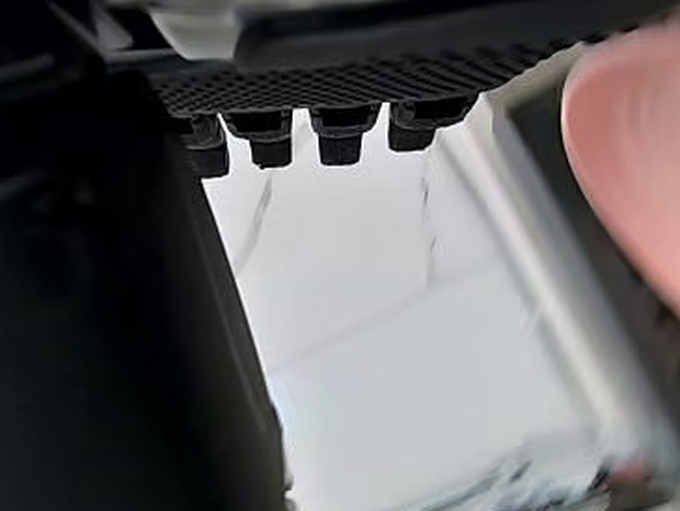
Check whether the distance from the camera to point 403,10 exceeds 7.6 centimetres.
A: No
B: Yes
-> A
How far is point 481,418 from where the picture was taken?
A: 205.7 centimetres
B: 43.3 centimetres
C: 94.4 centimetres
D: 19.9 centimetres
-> B
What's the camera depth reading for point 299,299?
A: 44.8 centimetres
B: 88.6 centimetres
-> A
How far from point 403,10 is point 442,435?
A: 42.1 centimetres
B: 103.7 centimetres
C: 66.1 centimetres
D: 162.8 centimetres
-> A
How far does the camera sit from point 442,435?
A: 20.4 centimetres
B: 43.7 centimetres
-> B
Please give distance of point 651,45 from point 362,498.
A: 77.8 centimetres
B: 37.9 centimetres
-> B
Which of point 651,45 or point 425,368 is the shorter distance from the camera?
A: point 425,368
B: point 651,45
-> B
